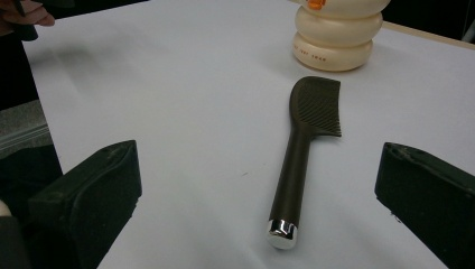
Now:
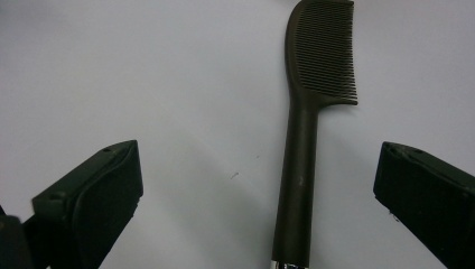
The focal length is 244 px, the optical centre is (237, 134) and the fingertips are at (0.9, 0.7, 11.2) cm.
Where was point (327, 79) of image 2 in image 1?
[319, 119]
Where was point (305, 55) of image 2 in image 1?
[304, 104]
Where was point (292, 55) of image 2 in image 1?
[295, 104]
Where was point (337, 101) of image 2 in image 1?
[326, 133]
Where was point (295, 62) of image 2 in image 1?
[296, 107]
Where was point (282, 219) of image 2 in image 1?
[280, 192]
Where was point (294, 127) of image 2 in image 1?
[292, 142]
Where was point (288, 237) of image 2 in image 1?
[284, 202]
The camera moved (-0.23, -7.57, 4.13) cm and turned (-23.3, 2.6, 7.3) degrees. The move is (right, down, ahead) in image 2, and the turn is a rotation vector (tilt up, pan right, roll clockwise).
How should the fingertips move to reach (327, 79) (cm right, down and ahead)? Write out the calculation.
In image 1: (319, 119)
Lens distortion: small
With the camera's turn undone = (319, 119) rotated by (23.3, -2.6, -7.3) degrees = (307, 1)
Shift in y = 1 − 79 = -78 px
Pixels from centre = 1 − 134 = -133 px
Depth = (focal length × move down − pixels from centre × move ahead) / shift = (244 × (-7.57) − (-133) × 4.13) / (-78) = (-1847.08 − (-549.29)) / (-78) = -1297.79 / (-78) = 16.6 cm
Right of the camera = (x − centre x) × depth / focal length = (327 − 237) × 16.6 / 244 = 6.1 cm
Down from the camera = (y − centre y) × depth / focal length = (79 − 134) × 16.6 / 244 = -3.7 cm
Offset = (right, down, depth) − fingertips = (6.1, -3.7, 16.6) − (0.9, 0.7, 11.2) = (5.2, -4.4, 5.4) cm
If I closed now, would that point be between the fingertips? no
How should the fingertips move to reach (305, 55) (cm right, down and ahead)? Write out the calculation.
In image 1: (304, 104)
Lens distortion: small
With the camera's turn undone = (304, 104) rotated by (23.3, -2.6, -7.3) degrees = (290, -17)
Shift in y = -17 − 55 = -72 px
Pixels from centre = -17 − 134 = -151 px
Depth = (focal length × move down − pixels from centre × move ahead) / shift = (244 × (-7.57) − (-151) × 4.13) / (-72) = (-1847.08 − (-623.63)) / (-72) = -1223.45 / (-72) = 17.0 cm
Right of the camera = (x − centre x) × depth / focal length = (305 − 237) × 17.0 / 244 = 4.7 cm
Down from the camera = (y − centre y) × depth / focal length = (55 − 134) × 17.0 / 244 = -5.5 cm
Offset = (right, down, depth) − fingertips = (4.7, -5.5, 17.0) − (0.9, 0.7, 11.2) = (3.8, -6.2, 5.8) cm
If I closed now, would that point be between the fingertips? no
